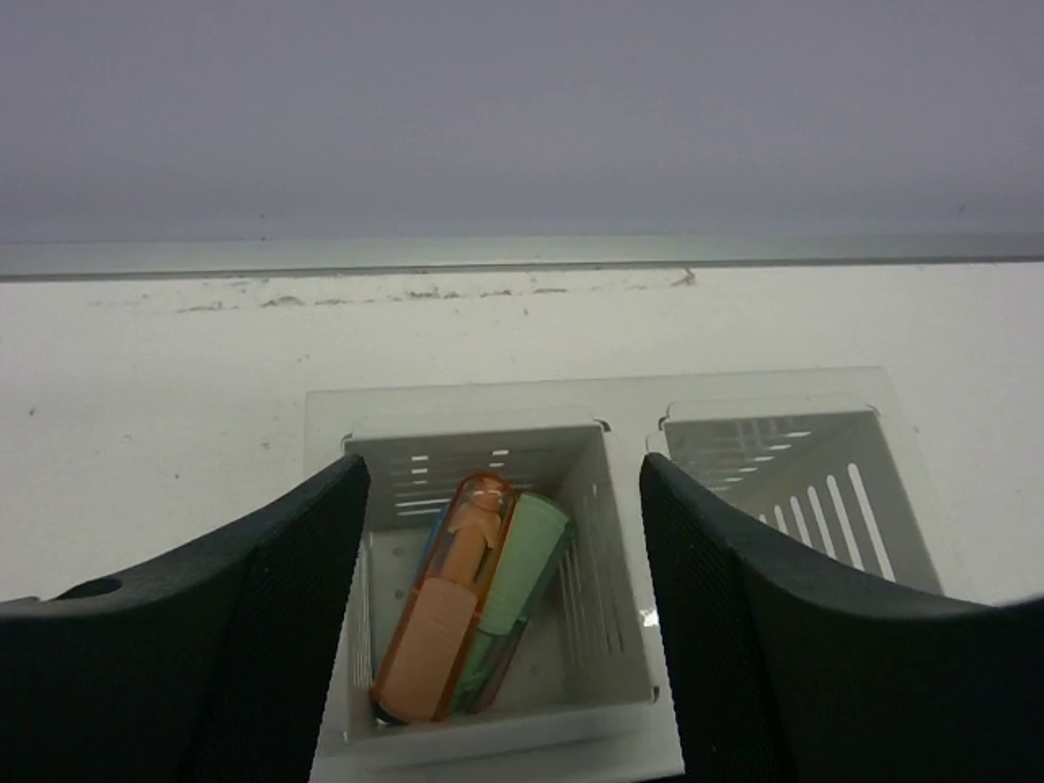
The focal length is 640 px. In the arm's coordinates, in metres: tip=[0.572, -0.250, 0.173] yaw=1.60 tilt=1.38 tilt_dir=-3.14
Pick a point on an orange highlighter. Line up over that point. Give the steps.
Orange highlighter: at (473, 519)
Spot straight below the gripper: (477, 573)
Offset right in the image: about -0.003 m
Offset up in the image: about 0.017 m
Image right, in the arm's axes = (cos(yaw), sin(yaw)) = (cos(1.60), sin(1.60)) = (-0.029, 1.000)
Image up, in the arm's axes = (-sin(yaw), cos(yaw)) = (-1.000, -0.029)
Move = offset right * image right + offset up * image up = -0.003 * (-0.029, 1.000) + 0.017 * (-1.000, -0.029) = (-0.017, -0.003) m
New position = tip + move = (0.572, -0.250) + (-0.017, -0.003) = (0.555, -0.253) m
Distance to move = sqrt((-0.017)^2 + (-0.003)^2) = 0.017 m
Lined up before moving (within 0.02 m)? 0.017 < 0.02, so yes
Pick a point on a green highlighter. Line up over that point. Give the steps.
Green highlighter: at (526, 563)
Spot straight below the gripper: (477, 573)
Offset right in the image: about 0.016 m
Offset up in the image: about 0.006 m
Image right, in the arm's axes = (cos(yaw), sin(yaw)) = (cos(1.60), sin(1.60)) = (-0.029, 1.000)
Image up, in the arm's axes = (-sin(yaw), cos(yaw)) = (-1.000, -0.029)
Move = offset right * image right + offset up * image up = 0.016 * (-0.029, 1.000) + 0.006 * (-1.000, -0.029) = (-0.006, 0.016) m
New position = tip + move = (0.572, -0.250) + (-0.006, 0.016) = (0.566, -0.234) m
Distance to move = sqrt((-0.006)^2 + 0.016^2) = 0.017 m
Lined up before moving (within 0.02 m)? 0.017 < 0.02, so yes
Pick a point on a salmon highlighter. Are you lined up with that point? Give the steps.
Salmon highlighter: at (428, 645)
Spot straight below the gripper: (477, 573)
Offset right in the image: about -0.015 m
Offset up in the image: about -0.022 m
Image right, in the arm's axes = (cos(yaw), sin(yaw)) = (cos(1.60), sin(1.60)) = (-0.029, 1.000)
Image up, in the arm's axes = (-sin(yaw), cos(yaw)) = (-1.000, -0.029)
Move = offset right * image right + offset up * image up = -0.015 * (-0.029, 1.000) + (-0.022) * (-1.000, -0.029) = (0.022, -0.014) m
New position = tip + move = (0.572, -0.250) + (0.022, -0.014) = (0.594, -0.264) m
Distance to move = sqrt(0.022^2 + (-0.014)^2) = 0.026 m
Lined up (within 0.02 m)? 0.026 >= 0.02, so no
